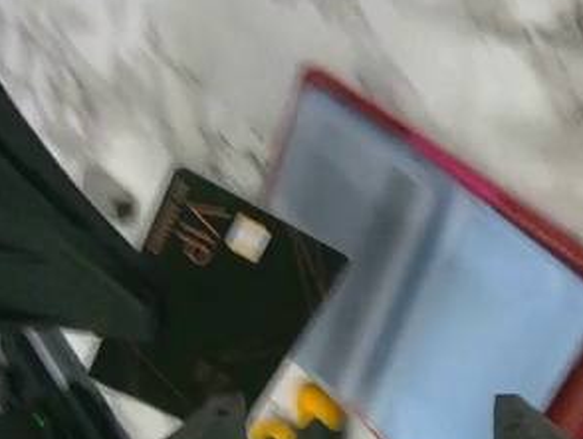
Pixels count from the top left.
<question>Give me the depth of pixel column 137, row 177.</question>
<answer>414 mm</answer>
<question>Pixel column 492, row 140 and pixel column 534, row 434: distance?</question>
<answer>136 mm</answer>
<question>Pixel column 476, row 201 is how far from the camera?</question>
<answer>230 mm</answer>
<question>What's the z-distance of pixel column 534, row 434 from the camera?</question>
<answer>110 mm</answer>
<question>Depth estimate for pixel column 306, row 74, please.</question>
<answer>299 mm</answer>
